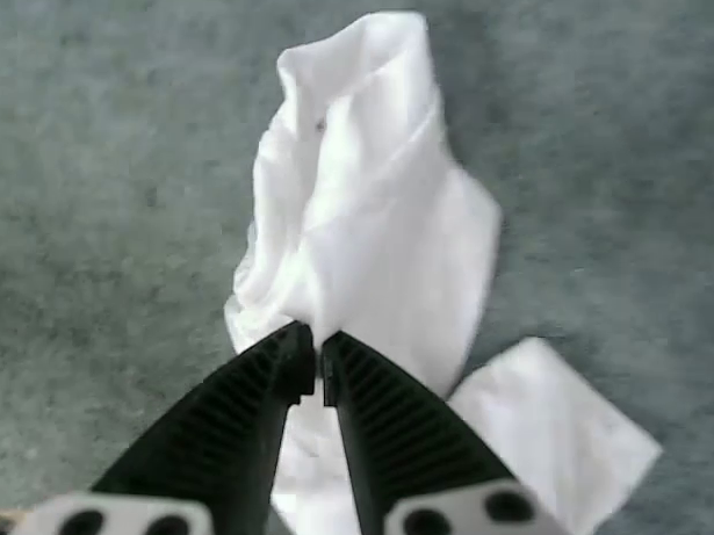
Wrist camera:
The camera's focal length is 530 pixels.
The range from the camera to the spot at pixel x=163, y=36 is 183 millimetres.
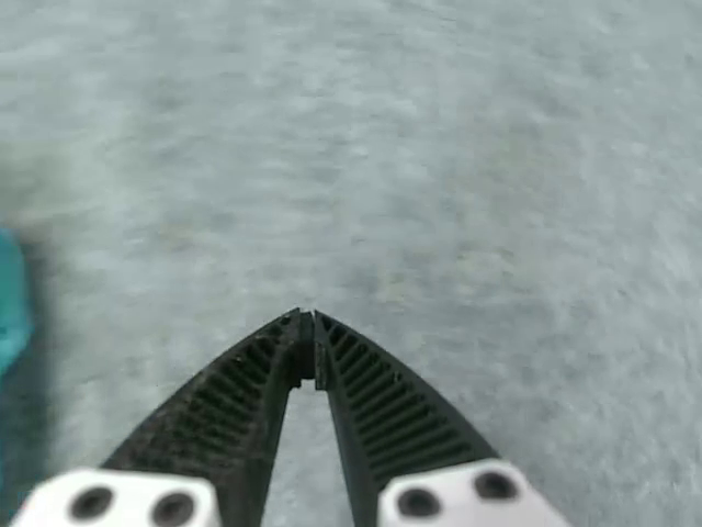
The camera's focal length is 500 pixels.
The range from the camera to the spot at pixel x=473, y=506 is 73 millimetres.
